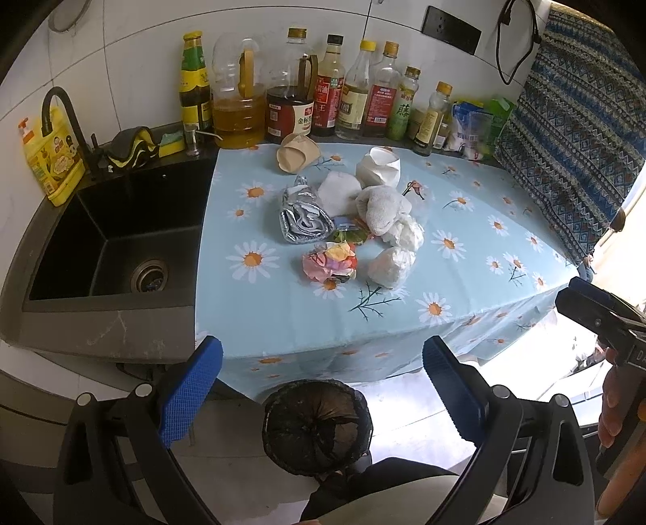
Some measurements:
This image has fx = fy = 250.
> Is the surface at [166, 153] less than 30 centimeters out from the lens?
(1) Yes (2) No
2
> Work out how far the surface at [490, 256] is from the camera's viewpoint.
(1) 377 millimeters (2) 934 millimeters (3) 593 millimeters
1
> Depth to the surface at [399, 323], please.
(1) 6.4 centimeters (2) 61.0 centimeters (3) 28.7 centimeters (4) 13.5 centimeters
3
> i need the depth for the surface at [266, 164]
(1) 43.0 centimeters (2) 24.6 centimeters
1
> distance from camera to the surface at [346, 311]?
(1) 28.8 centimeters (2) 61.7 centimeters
1
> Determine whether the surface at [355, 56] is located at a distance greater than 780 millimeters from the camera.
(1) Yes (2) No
2
